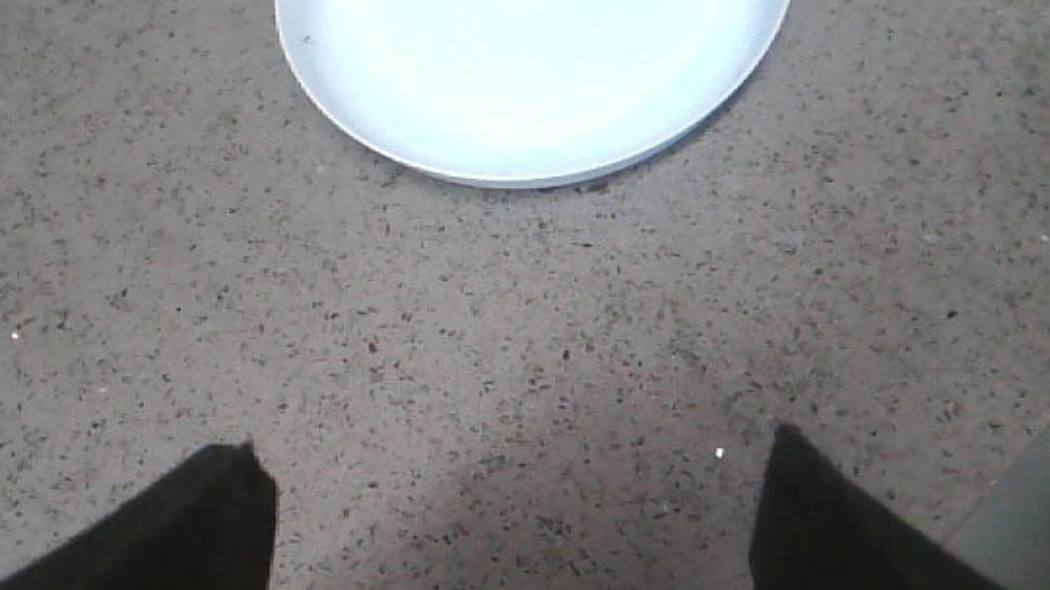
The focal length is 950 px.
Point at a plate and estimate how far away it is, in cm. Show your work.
Position in the image: (501, 32)
Edges: (280, 32), (775, 32)
Size in pixels = 775 − 280 = 495 px
Physical size ≈ 17.2 cm
Depth = focal length × physical size ÷ size in pixels = 950 × 17.2 ÷ 495 = 33.0 cm
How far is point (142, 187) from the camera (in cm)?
34.1
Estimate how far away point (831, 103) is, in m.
0.321
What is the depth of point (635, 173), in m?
0.319
